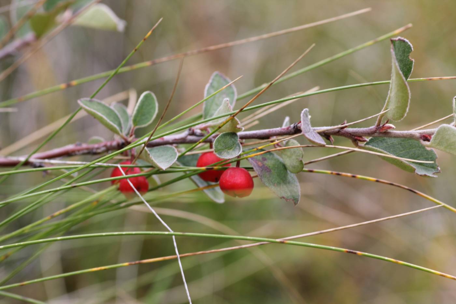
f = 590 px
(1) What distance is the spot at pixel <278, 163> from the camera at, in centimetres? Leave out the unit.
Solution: 14.9
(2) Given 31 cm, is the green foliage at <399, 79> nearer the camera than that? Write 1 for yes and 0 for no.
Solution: 1
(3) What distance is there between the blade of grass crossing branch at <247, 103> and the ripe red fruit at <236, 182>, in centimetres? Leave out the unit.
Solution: 2.1
